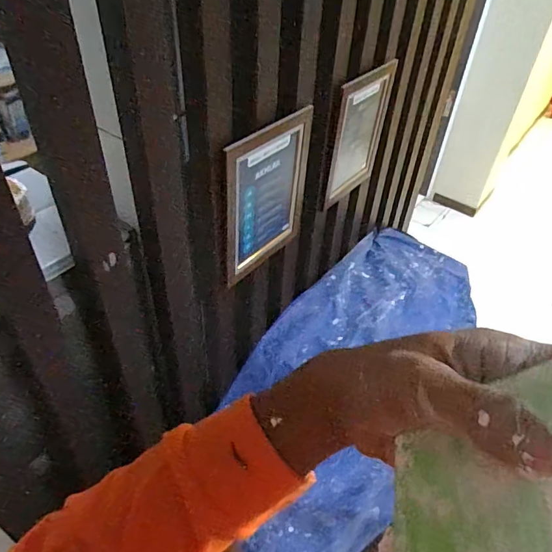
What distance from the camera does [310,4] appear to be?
4.477 feet

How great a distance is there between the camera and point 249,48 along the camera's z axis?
1.255 m

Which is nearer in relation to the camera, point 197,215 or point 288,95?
point 197,215

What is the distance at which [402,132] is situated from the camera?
7.788 feet

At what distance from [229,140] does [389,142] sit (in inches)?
47.64

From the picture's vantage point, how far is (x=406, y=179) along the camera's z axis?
2.750 meters

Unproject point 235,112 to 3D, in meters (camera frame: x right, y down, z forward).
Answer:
(-0.113, -0.460, 1.303)

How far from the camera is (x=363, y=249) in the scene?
8.450 feet

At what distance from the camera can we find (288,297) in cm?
218.0

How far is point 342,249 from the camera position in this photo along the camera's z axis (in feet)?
8.037

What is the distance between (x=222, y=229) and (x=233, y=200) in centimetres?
10.3

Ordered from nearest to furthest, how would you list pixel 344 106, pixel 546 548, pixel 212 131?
1. pixel 546 548
2. pixel 212 131
3. pixel 344 106

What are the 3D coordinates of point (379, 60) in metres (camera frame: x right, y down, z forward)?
(0.407, -0.848, 1.813)

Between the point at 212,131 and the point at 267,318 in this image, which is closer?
the point at 212,131

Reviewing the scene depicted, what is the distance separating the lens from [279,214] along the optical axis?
174.3 centimetres

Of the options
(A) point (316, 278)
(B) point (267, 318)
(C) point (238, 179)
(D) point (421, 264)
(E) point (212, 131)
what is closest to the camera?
(E) point (212, 131)

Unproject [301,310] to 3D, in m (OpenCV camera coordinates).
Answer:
(0.122, 0.166, 2.237)

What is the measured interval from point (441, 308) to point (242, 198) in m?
1.416

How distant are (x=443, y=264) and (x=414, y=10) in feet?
4.367

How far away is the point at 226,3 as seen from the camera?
3.694ft

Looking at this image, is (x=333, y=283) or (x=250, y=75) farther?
(x=333, y=283)

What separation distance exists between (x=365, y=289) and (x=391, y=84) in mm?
982

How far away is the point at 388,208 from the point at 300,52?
4.885ft
